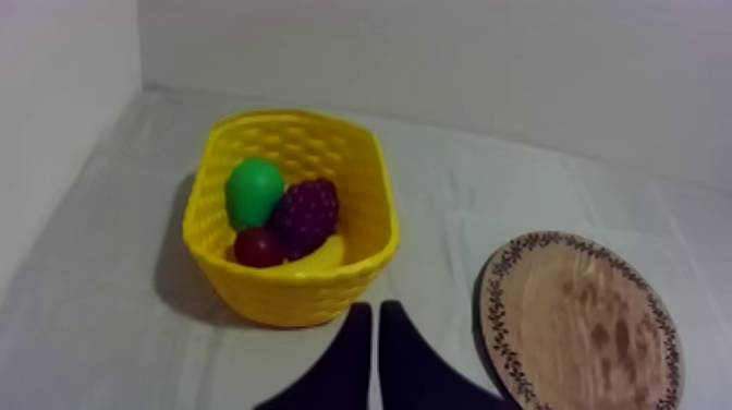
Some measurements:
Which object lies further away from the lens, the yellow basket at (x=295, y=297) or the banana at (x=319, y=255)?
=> the banana
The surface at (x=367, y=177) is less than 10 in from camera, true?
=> no
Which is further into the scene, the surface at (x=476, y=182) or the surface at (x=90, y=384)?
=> the surface at (x=476, y=182)
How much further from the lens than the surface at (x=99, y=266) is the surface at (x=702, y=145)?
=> 11.1 in
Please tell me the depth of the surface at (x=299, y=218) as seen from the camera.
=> 16.5 in
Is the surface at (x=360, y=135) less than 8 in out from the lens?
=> no
